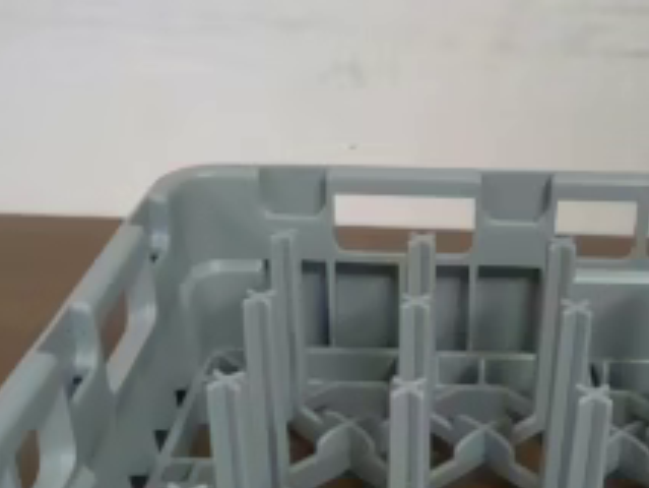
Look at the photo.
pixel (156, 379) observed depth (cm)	38.9
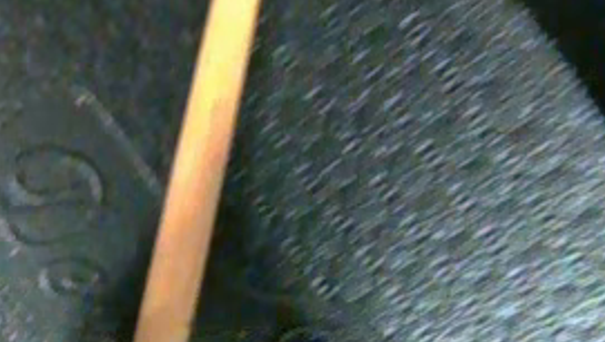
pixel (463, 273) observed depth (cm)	9.9
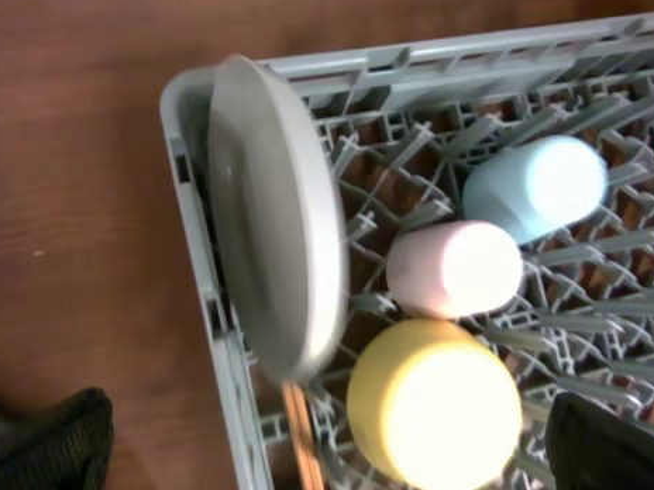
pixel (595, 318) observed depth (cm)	33.4
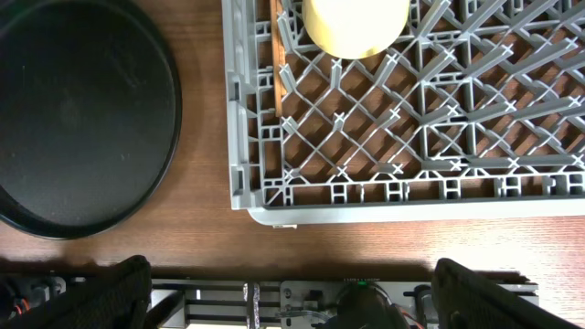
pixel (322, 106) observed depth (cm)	38.1
